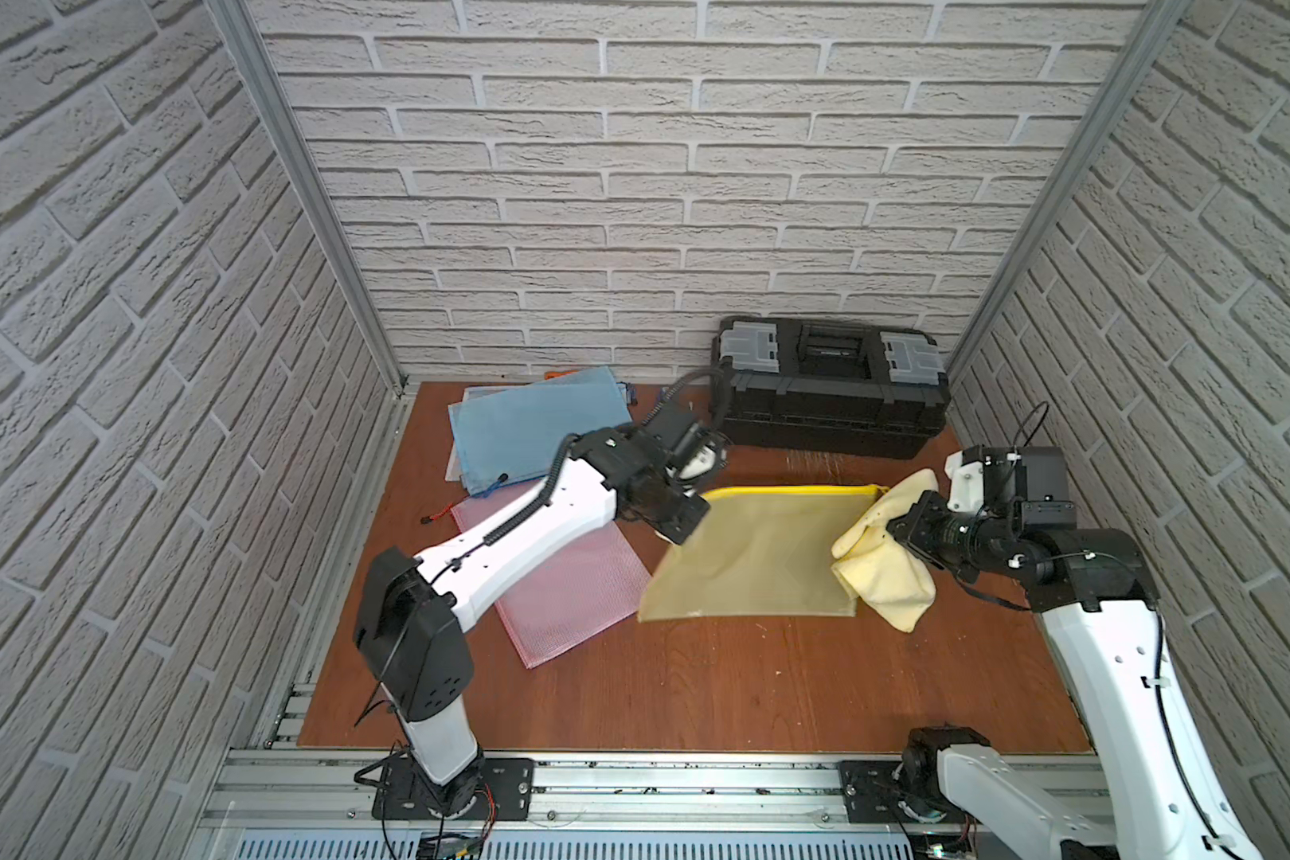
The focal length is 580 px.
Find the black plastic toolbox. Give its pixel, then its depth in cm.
(841, 387), 99.0 cm
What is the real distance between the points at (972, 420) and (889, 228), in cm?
45.2
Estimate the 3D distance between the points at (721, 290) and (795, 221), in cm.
17.9
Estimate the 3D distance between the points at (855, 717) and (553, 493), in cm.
60.2
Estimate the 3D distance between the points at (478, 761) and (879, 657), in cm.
58.5
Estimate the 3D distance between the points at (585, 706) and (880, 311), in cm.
88.8
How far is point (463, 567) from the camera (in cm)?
46.8
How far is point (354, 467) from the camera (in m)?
1.106
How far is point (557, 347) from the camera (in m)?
1.211
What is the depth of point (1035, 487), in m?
0.515
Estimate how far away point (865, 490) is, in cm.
80.9
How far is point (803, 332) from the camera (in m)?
1.024
